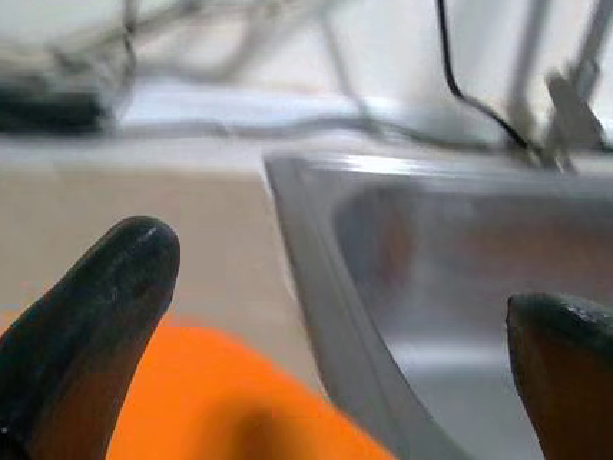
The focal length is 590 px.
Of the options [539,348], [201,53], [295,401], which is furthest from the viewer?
[201,53]

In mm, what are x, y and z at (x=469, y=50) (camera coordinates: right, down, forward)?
(145, -161, 534)

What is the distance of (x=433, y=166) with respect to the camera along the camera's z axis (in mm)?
487

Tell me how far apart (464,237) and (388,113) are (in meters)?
0.14

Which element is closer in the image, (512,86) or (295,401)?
(295,401)

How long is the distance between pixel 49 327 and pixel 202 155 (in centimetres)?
38.5

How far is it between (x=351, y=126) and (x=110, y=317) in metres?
0.48

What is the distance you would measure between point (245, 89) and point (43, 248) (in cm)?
28.1

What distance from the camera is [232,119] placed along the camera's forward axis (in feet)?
1.66

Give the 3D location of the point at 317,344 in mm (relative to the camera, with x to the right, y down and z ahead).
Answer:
(4, 48, 238)

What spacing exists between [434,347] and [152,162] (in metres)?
0.29

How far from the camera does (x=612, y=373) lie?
0.08m

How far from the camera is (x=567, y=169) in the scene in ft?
1.69

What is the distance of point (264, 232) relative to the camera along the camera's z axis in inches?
13.06

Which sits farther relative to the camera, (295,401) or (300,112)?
(300,112)

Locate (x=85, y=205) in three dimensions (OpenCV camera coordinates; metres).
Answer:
(-0.132, -0.014, 0.336)

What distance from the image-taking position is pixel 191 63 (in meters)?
0.50

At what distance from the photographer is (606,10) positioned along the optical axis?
18.65 inches

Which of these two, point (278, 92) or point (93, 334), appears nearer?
point (93, 334)

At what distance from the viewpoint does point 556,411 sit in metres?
0.09

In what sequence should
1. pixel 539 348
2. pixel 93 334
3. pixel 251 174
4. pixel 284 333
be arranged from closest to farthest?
pixel 93 334 < pixel 539 348 < pixel 284 333 < pixel 251 174

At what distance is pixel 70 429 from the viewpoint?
0.214ft

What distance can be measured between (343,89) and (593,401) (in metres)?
0.48
